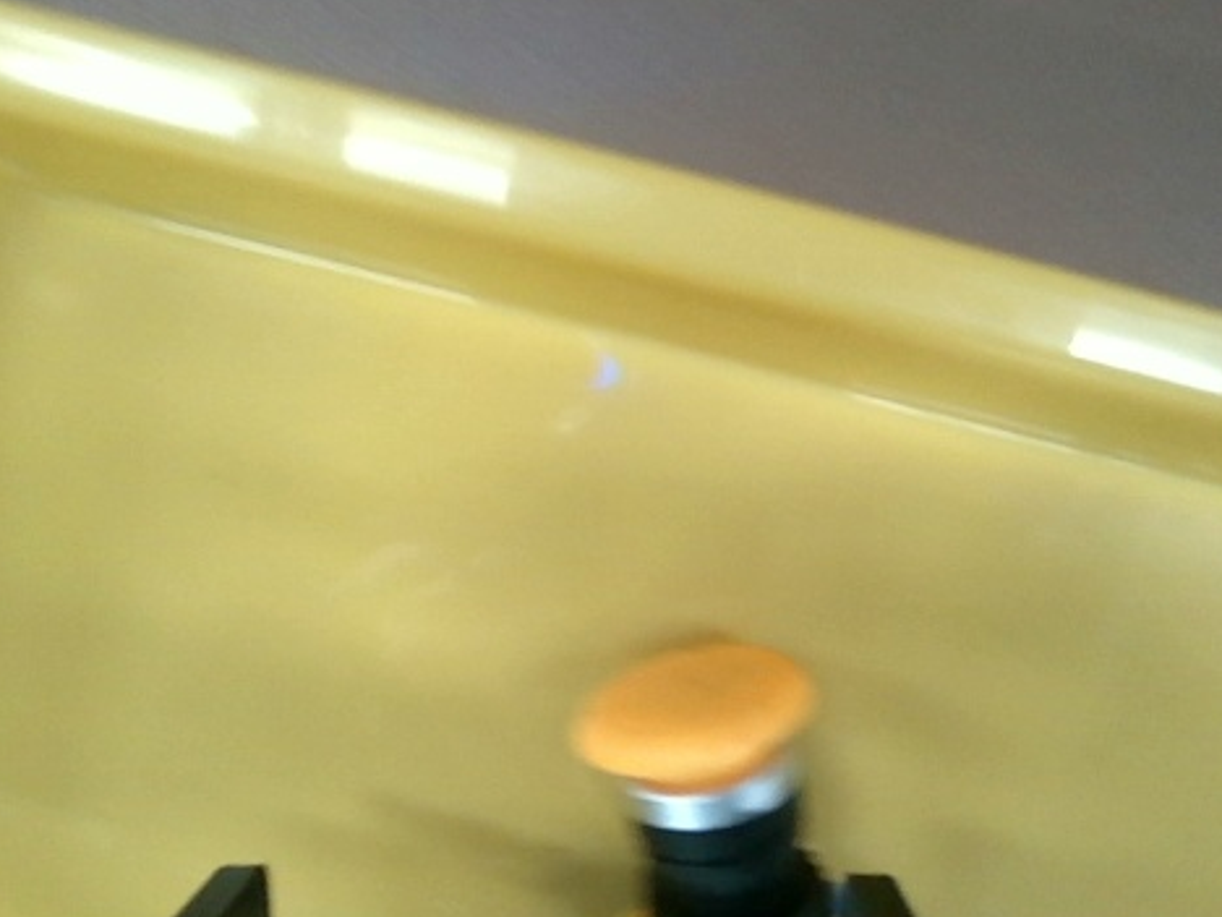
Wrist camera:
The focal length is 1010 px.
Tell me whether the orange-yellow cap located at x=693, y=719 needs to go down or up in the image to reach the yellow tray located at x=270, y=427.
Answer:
up
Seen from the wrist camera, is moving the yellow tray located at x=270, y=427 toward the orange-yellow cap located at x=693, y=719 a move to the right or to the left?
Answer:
right
